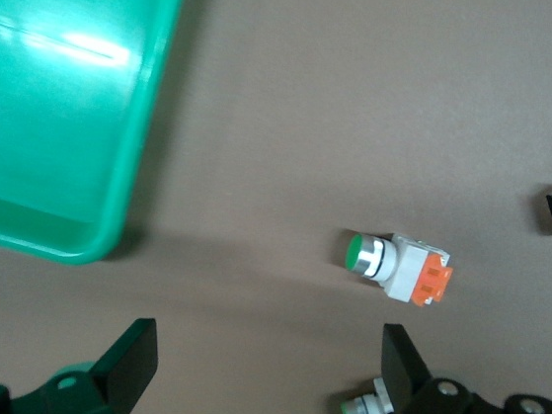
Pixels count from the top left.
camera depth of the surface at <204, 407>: 29 centimetres
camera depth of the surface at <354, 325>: 27 centimetres
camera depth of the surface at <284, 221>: 26 centimetres
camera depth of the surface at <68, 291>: 27 centimetres
